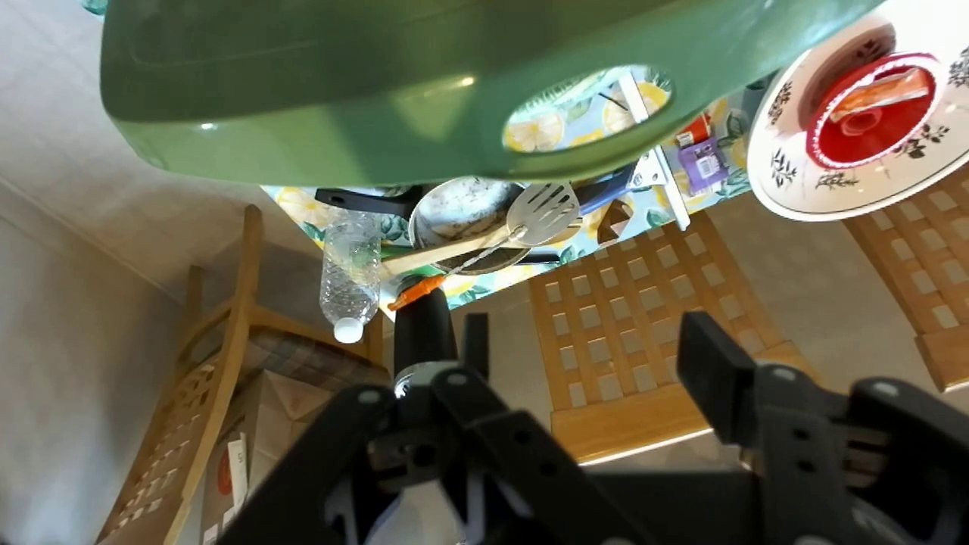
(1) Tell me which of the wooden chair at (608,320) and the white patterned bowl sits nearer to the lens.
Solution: Between the wooden chair at (608,320) and the white patterned bowl, the one that comes first in depth is the white patterned bowl.
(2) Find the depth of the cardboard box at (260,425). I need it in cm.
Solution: The camera sees the cardboard box at (260,425) at a depth of 135.1 cm.
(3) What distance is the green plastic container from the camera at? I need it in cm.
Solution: The distance between the lens and the green plastic container is 13.2 cm.
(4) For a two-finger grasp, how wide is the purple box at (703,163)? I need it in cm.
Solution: To grasp the purple box at (703,163), the gripper must open about 4.7 cm.
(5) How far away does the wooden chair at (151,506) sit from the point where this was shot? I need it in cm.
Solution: The depth of the wooden chair at (151,506) is 107.5 cm.
